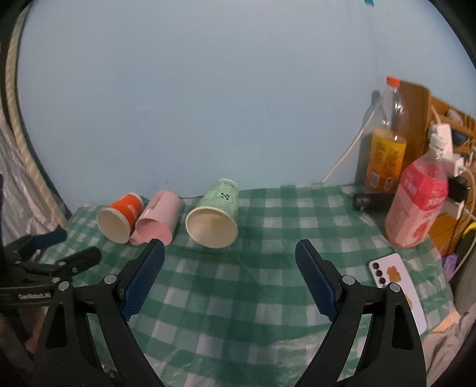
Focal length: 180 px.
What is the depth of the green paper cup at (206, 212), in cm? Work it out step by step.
True size ≈ 7.4 cm
Endpoints: (189, 212), (236, 213)
Size in pixels = √((236 - 189)² + (213 - 212)²) = 47 px
Depth = focal length × true size / size in pixels = 180 × 7.4 / 47 = 28.3 cm
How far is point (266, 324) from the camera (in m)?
0.188
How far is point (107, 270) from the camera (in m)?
0.282
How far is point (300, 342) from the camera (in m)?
0.157
